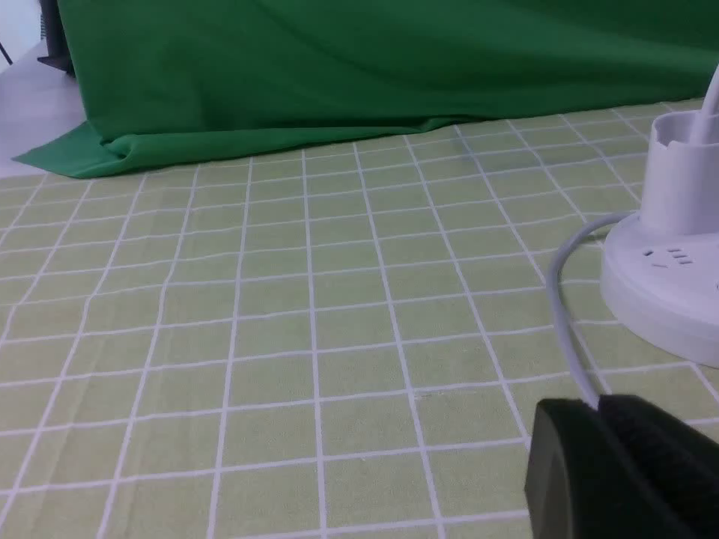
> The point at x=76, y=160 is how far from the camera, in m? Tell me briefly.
I'd say 0.662 meters.
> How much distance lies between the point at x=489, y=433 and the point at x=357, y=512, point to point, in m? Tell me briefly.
Around 0.074 meters, point to point.
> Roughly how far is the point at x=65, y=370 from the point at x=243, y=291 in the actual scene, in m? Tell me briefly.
Best guess: 0.118 meters.
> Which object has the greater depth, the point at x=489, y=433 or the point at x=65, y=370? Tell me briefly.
Looks like the point at x=65, y=370.
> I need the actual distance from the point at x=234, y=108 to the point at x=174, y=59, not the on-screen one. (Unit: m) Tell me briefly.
The distance is about 0.070 meters.
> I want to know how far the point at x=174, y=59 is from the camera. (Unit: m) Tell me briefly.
0.631 meters or so.
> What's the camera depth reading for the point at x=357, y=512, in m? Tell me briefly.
Close to 0.291 meters.
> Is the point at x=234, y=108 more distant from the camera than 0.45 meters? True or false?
true
